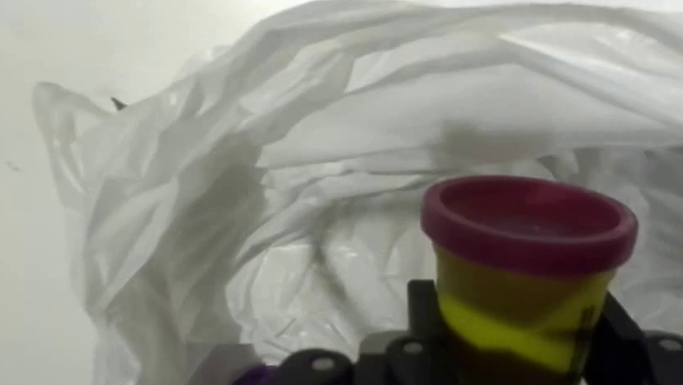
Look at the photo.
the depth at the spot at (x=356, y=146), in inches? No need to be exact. 8
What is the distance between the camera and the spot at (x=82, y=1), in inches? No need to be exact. 9
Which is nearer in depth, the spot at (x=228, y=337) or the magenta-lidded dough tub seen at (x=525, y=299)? magenta-lidded dough tub seen at (x=525, y=299)
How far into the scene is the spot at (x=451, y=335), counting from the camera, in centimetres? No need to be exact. 14
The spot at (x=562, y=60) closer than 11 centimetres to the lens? No
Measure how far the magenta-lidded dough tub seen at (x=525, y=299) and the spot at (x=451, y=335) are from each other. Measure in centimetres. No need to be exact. 2
